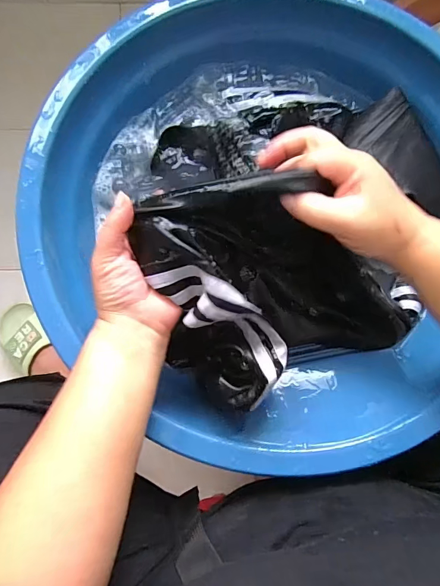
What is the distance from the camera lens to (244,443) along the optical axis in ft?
1.116

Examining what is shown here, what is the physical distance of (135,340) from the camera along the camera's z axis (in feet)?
0.974

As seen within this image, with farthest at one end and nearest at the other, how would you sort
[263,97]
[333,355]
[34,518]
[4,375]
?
[4,375], [263,97], [333,355], [34,518]

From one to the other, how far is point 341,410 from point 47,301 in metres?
0.281

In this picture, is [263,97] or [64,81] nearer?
[64,81]

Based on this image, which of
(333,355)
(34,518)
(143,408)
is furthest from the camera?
(333,355)

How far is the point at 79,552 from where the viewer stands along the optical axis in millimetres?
245

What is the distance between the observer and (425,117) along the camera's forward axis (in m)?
0.448

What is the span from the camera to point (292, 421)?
13.90 inches

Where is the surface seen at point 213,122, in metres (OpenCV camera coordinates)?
(-0.008, -0.201, 0.468)

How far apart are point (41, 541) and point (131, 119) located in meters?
0.424

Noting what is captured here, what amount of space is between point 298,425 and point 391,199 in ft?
0.669

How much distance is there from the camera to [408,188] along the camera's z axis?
0.402 m

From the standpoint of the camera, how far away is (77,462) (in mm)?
259

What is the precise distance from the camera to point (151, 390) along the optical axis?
307 mm

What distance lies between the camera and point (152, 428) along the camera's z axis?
0.330 metres

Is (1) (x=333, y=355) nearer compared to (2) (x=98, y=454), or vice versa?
(2) (x=98, y=454)

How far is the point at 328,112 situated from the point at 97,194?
0.952 feet

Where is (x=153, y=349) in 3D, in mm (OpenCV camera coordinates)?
(-51, 43, 305)

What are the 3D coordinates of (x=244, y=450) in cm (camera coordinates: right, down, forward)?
(2.0, 13.4, 33.7)

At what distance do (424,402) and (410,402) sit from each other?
12 millimetres

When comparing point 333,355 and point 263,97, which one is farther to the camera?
point 263,97

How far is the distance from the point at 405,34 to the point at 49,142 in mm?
389
